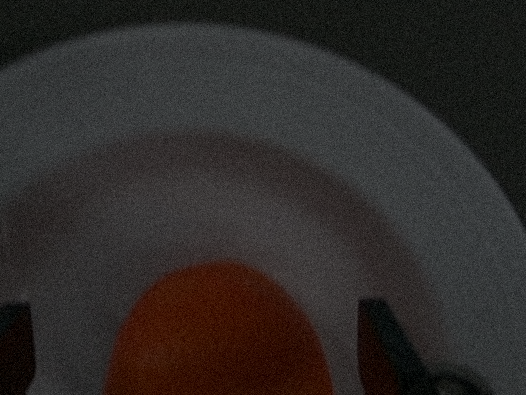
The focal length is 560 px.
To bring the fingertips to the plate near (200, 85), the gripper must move 0 centimetres to the right, 7 centimetres up and 0 centimetres forward.
